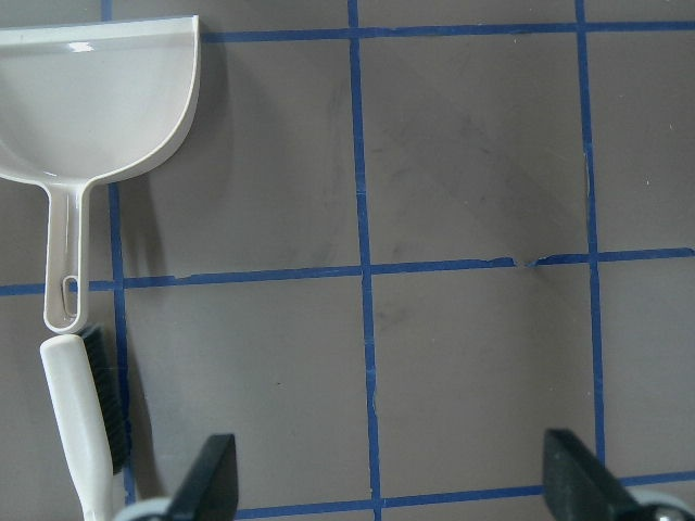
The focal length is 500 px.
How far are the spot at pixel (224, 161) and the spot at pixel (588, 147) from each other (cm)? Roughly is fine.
37 centimeters
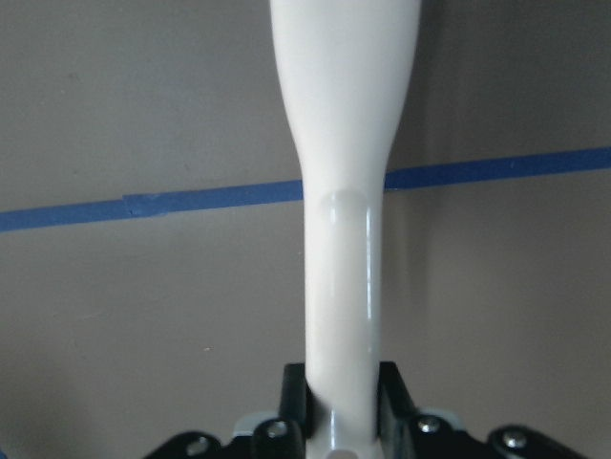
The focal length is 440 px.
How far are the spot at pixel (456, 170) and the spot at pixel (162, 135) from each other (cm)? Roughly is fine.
13 centimeters
